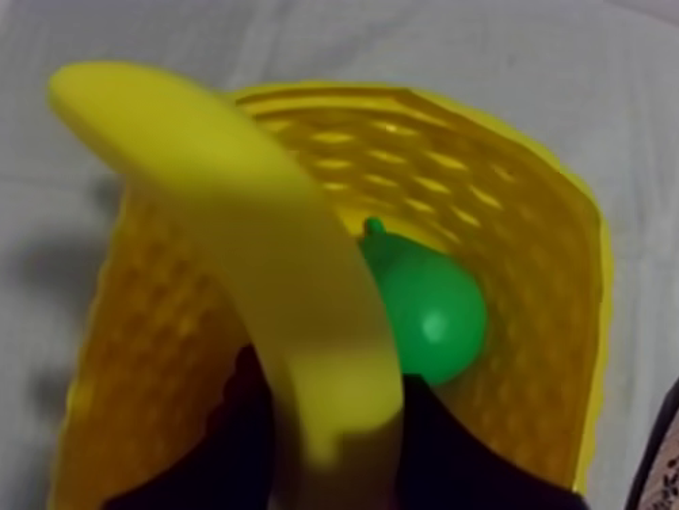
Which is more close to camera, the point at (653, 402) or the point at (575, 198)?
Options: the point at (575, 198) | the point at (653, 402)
the point at (575, 198)
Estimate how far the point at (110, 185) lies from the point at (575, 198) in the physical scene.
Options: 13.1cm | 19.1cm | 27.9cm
27.9cm
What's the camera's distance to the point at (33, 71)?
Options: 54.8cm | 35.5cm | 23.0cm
35.5cm
